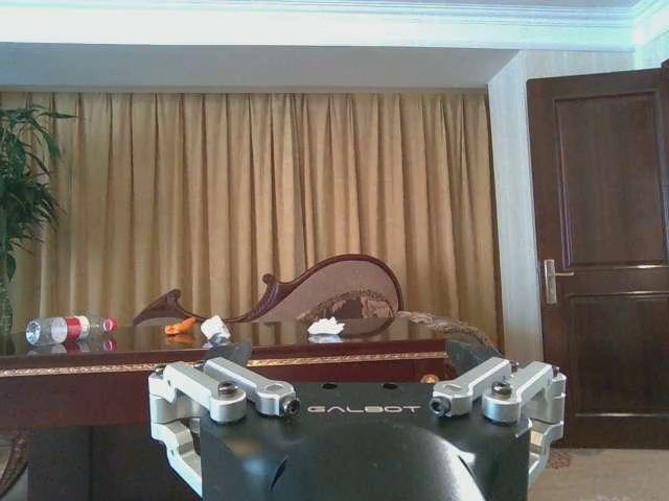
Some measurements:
[request] Quick one: depth of the bottle seen at <68, 329>? Answer in a sentence.
[reply] Looking through the camera, the bottle seen at <68, 329> is about 3.2 ft away.
[request] Quick one: depth of the spot at pixel <590, 294>? Answer in a sentence.
[reply] Looking through the camera, the spot at pixel <590, 294> is about 7.1 ft away.
[request] Quick one: depth of the spot at pixel <409, 125>? Answer in a sentence.
[reply] Looking through the camera, the spot at pixel <409, 125> is about 10.5 ft away.
[request] Quick one: depth of the spot at pixel <52, 41>? Answer in a sentence.
[reply] Looking through the camera, the spot at pixel <52, 41> is about 7.2 ft away.
[request] Quick one: depth of the spot at pixel <388, 287>? Answer in a sentence.
[reply] Looking through the camera, the spot at pixel <388, 287> is about 8.2 ft away.
[request] Quick one: depth of the spot at pixel <43, 224>? Answer in a sentence.
[reply] Looking through the camera, the spot at pixel <43, 224> is about 9.5 ft away.
[request] How far does the camera sit from the spot at pixel <197, 266>? Answer in a sentence.
[reply] The depth at the spot at pixel <197, 266> is 9.7 ft.
[request] how far apart the spot at pixel <388, 287> and the bottle seen at <68, 329>
Answer in a sentence.
[reply] A straight line from the spot at pixel <388, 287> to the bottle seen at <68, 329> would be 5.9 ft long.
